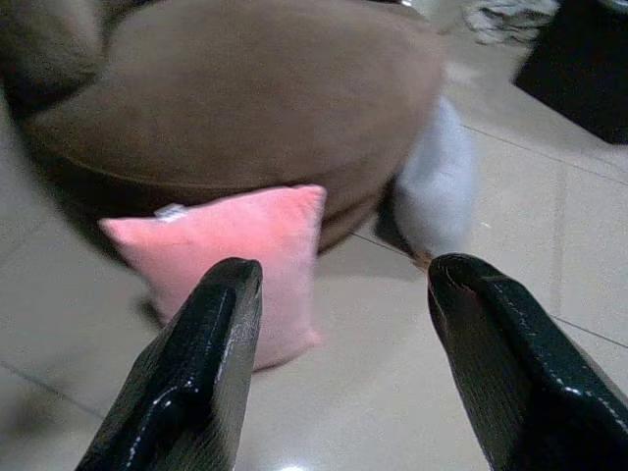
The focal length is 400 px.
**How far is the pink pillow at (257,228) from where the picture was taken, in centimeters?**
~51.7 cm

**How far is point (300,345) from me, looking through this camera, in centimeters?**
~71.6 cm

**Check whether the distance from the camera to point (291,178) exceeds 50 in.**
no

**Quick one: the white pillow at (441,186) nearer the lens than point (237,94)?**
no

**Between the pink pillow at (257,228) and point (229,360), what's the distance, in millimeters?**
~454 mm

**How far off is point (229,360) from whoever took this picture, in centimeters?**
~6.7 cm

